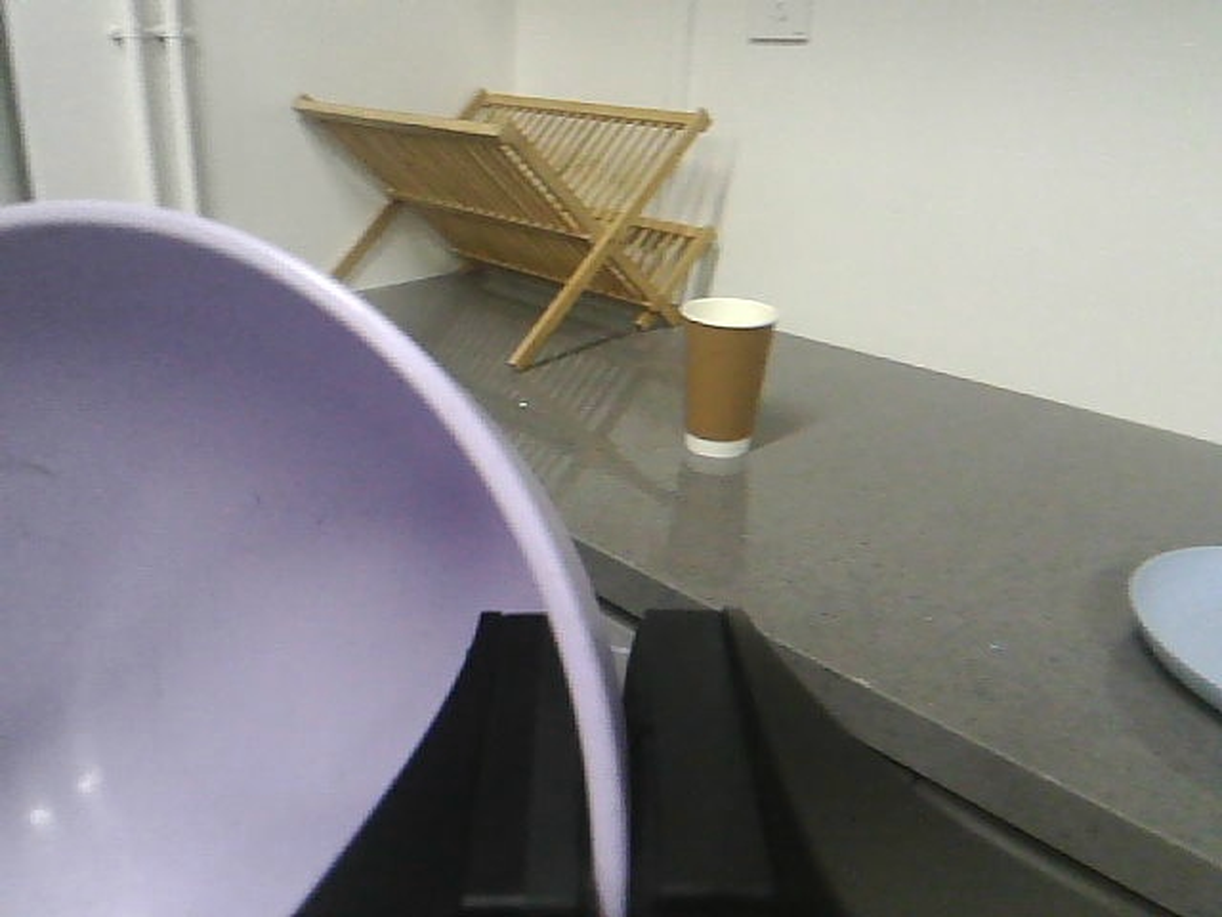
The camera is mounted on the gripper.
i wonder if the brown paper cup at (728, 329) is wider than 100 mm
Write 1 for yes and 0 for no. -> 0
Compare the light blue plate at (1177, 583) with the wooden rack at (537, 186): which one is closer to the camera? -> The light blue plate.
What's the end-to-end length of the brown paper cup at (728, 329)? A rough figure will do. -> ~148 mm.
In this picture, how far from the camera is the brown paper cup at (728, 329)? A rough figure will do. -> ~805 mm.
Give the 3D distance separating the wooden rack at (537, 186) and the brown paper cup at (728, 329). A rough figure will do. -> ~354 mm.
